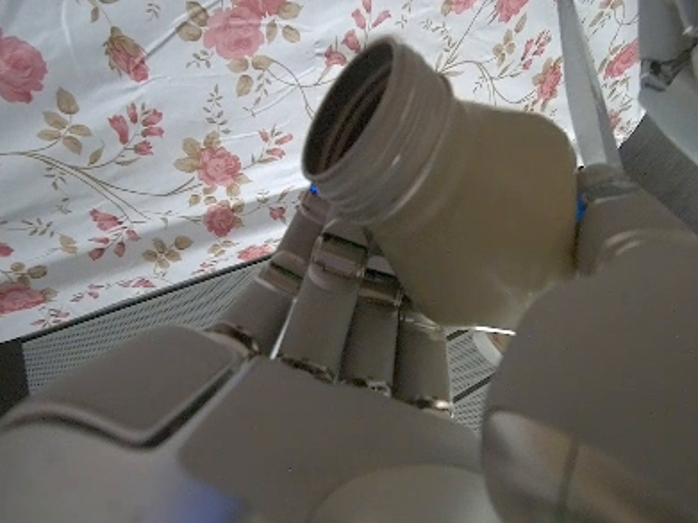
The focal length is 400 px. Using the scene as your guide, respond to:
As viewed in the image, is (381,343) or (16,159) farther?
(16,159)

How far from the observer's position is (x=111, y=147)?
0.500 metres

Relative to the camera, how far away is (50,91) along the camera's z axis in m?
0.440

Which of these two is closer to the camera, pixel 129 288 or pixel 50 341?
pixel 129 288

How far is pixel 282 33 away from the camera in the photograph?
0.485m

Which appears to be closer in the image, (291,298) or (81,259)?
(291,298)

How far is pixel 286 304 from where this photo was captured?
0.107 metres

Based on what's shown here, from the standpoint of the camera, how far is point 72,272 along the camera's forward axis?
0.599 metres

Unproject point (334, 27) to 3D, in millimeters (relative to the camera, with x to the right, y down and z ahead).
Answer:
(-14, -257, 504)

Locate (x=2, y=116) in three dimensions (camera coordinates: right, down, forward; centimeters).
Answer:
(-33.9, -12.9, 44.0)

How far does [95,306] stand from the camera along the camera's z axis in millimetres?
676

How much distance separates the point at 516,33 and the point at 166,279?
0.671 m

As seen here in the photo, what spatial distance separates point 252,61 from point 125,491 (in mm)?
509

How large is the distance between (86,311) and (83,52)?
0.398 meters

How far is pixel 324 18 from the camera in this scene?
491 millimetres

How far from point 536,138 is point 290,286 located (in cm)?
7.3

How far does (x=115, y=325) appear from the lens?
1383mm
